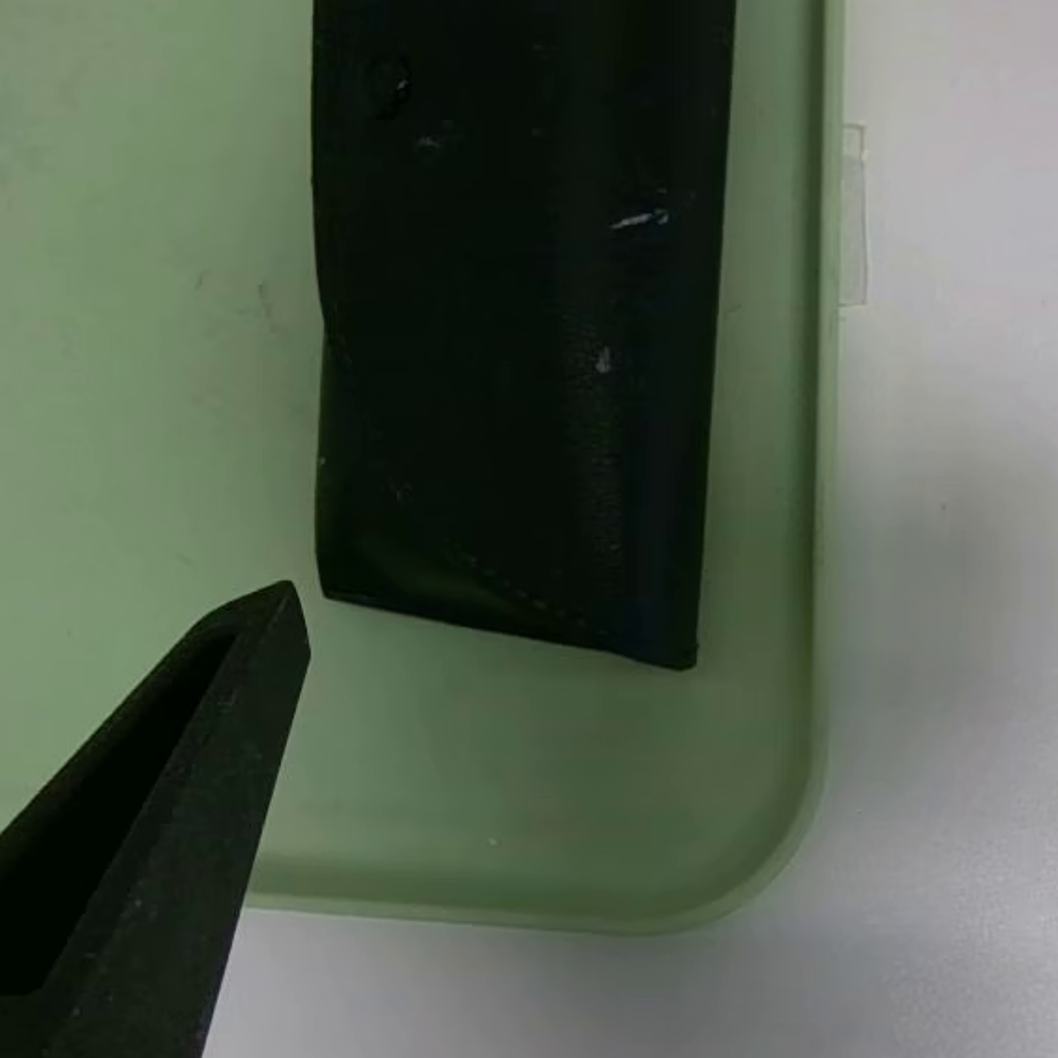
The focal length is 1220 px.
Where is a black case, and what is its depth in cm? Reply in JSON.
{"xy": [514, 115], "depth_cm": 17.9}
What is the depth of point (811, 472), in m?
0.212
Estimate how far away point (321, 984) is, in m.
0.241
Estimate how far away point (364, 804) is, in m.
0.234
